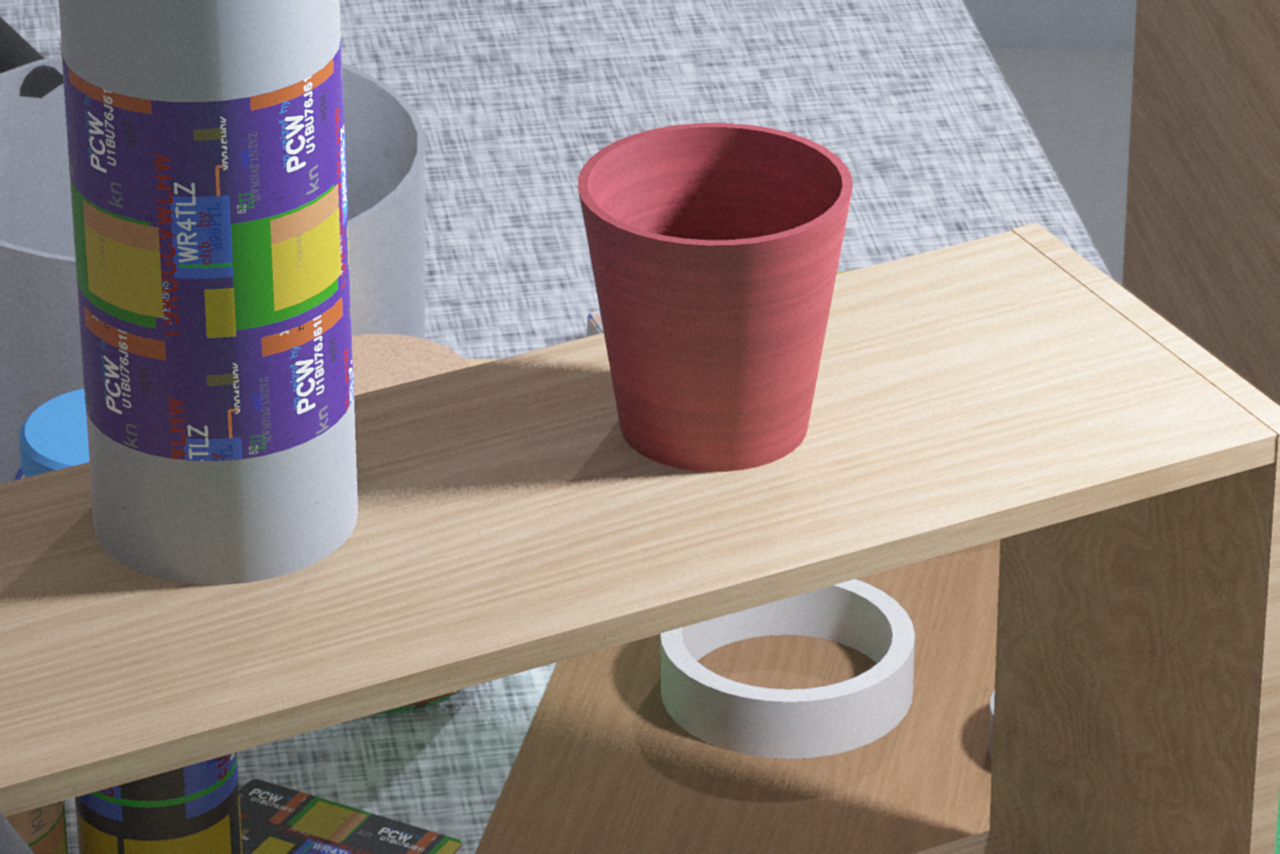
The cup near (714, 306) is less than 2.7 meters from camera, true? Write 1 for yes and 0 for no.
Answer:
1
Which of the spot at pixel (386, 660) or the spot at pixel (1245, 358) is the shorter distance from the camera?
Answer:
spot at pixel (386, 660)
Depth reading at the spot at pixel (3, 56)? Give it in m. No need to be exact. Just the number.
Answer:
2.0
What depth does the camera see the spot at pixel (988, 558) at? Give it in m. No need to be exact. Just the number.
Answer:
1.9
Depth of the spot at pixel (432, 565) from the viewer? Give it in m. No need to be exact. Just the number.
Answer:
1.4
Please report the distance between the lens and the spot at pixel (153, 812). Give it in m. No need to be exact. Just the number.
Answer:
1.6
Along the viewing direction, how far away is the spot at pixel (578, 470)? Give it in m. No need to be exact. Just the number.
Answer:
1.4
